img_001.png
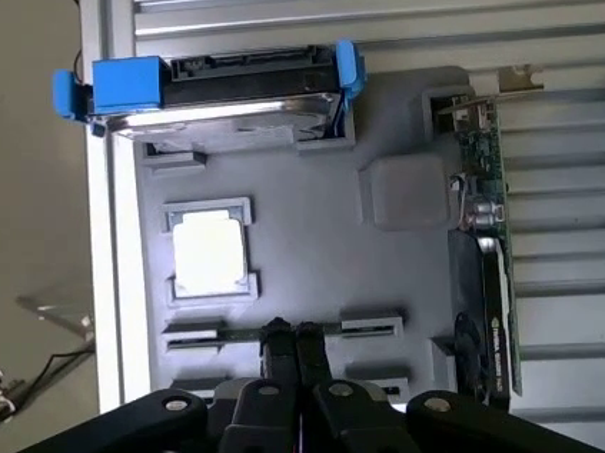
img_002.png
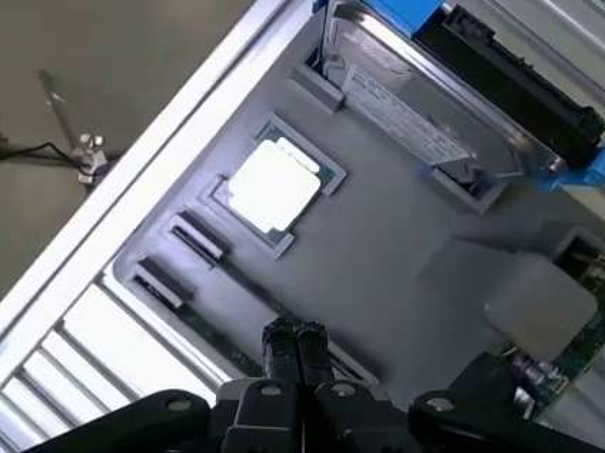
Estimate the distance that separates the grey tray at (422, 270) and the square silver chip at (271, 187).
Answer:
about 10.0 cm
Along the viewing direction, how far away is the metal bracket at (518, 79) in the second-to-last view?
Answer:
about 23.7 cm
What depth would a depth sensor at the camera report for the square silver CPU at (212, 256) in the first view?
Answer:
about 34.6 cm
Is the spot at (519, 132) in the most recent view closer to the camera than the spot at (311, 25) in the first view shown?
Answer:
yes
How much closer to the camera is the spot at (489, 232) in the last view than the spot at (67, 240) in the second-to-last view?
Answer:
89.3 cm
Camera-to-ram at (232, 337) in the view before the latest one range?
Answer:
about 35.9 cm
